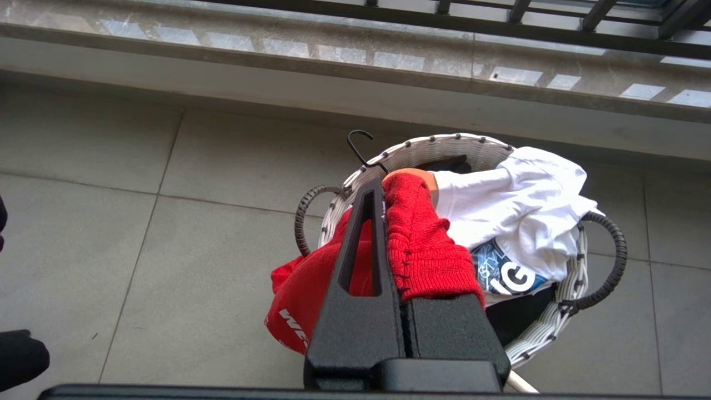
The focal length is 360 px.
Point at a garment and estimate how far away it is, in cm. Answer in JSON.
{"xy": [514, 207], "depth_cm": 51.4}
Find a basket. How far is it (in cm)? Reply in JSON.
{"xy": [420, 150], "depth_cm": 58.4}
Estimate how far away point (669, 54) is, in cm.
63.7
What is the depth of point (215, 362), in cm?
79.6
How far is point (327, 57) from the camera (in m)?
0.688
